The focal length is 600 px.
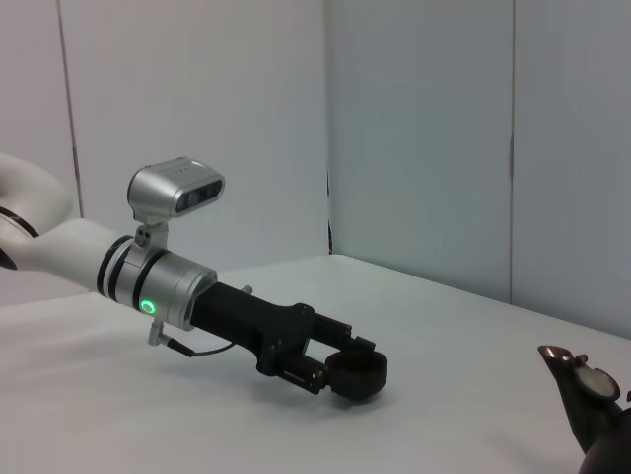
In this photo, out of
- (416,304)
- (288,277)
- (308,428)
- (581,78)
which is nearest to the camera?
(308,428)

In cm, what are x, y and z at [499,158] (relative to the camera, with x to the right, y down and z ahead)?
(21.5, -9.7, 72.6)

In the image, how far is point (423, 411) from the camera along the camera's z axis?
46.4 cm

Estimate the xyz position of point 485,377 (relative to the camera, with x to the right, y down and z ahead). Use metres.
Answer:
(0.142, 0.121, 0.523)

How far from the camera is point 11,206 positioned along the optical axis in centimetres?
49.7

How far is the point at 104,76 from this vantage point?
80.6 cm

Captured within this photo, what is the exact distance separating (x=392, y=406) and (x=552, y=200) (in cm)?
33.1

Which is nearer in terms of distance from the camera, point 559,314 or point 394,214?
point 559,314

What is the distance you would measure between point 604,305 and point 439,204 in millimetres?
262

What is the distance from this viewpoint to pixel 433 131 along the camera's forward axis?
815 mm

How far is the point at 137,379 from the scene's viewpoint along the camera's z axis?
540 millimetres

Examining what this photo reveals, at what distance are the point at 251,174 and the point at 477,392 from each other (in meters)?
0.562

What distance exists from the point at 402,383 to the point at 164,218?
0.243 metres

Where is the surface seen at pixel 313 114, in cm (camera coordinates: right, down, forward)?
(-1.5, -20.7, 99.4)

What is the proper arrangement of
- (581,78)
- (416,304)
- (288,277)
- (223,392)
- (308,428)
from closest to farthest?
(308,428)
(223,392)
(581,78)
(416,304)
(288,277)

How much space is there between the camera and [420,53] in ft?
2.669

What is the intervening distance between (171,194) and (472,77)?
1.472ft

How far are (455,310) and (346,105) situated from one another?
0.415 m

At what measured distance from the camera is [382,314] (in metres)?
0.707

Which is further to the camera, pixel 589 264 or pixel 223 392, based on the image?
pixel 589 264

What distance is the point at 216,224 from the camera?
3.040 ft

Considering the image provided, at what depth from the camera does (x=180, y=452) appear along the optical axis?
41.6cm

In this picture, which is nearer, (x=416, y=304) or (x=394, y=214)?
(x=416, y=304)
